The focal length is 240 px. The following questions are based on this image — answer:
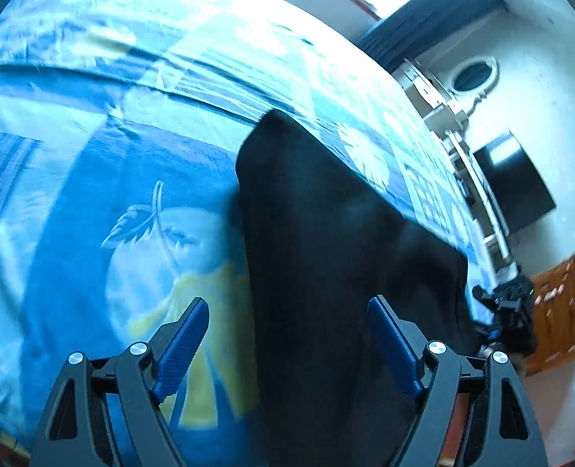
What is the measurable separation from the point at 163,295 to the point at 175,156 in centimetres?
10.4

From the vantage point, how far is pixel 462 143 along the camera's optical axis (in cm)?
176.8

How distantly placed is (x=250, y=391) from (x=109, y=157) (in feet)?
0.60

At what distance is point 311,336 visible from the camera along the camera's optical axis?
0.13 m

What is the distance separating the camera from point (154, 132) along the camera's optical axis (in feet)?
0.53

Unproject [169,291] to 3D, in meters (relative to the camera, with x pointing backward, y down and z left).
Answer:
(-0.126, 0.033, 0.068)

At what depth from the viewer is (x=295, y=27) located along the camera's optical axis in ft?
1.92

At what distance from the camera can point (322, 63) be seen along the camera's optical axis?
50.2cm

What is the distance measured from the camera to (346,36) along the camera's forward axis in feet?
7.14

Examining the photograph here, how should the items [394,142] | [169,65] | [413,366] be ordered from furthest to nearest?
[394,142] → [169,65] → [413,366]

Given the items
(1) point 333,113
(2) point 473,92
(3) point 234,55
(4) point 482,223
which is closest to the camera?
(3) point 234,55

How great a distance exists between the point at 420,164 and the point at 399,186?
0.842 ft

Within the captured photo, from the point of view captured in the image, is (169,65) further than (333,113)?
No

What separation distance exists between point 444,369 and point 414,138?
83.0 centimetres

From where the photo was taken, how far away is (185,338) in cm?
8.5

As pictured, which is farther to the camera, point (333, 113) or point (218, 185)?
point (333, 113)

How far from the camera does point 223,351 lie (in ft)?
0.42

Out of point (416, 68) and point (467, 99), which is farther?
point (416, 68)

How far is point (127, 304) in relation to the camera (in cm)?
10.7

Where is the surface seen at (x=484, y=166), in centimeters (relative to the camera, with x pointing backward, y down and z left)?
(-158.6, -60.5, -176.7)

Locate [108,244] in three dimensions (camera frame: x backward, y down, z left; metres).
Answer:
(-0.113, 0.006, 0.105)

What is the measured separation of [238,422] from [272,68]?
440 millimetres

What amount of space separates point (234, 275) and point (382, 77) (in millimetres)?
1306
